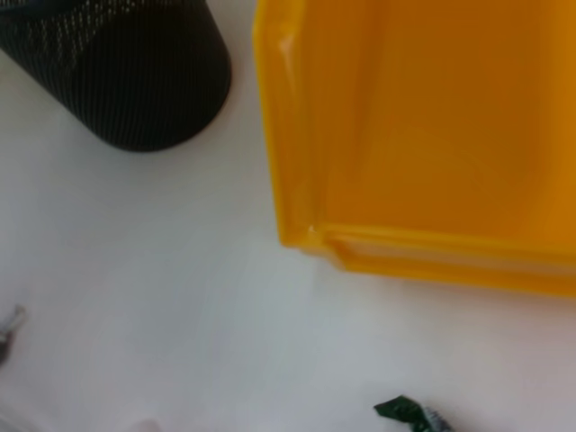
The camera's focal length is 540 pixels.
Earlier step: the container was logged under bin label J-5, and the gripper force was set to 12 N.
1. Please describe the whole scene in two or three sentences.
A pale, smooth surface is seen from above, with part of a large orange-yellow plastic container at the upper right and a black mesh cup-shaped holder at the upper left. A small, dark green, crumpled-looking item lies at the bottom edge, and a small dark and metallic item is partly visible at the left edge. The image is somewhat blurred.
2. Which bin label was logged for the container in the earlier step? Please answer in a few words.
Bin label J-5
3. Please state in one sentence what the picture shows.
The picture shows a pale work surface holding an orange-yellow plastic container, a black mesh holder and a few small items near the edges of the view.
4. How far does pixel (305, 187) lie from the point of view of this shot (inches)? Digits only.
6.4
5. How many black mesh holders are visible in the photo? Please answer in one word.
One
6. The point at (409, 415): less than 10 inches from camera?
yes
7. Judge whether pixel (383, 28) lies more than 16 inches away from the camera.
no
